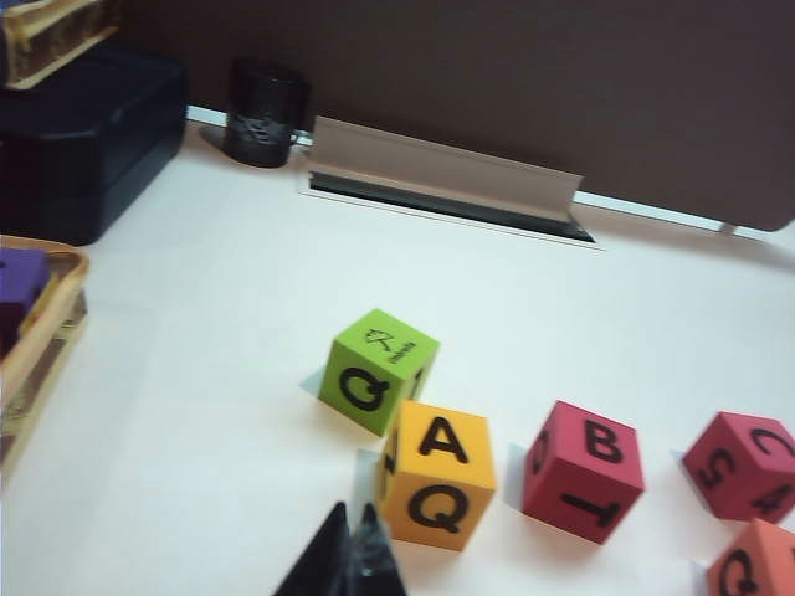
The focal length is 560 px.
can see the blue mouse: No
